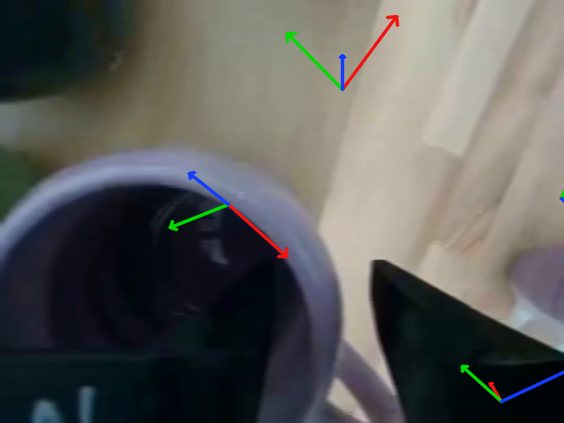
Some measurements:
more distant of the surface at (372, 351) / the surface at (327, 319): surface at (372, 351)
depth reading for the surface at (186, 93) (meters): 0.175
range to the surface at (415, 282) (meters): 0.090
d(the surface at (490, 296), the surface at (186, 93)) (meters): 0.323
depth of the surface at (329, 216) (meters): 0.333
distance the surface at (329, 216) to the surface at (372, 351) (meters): 0.135
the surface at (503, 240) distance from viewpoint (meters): 0.340
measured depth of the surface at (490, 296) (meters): 0.347
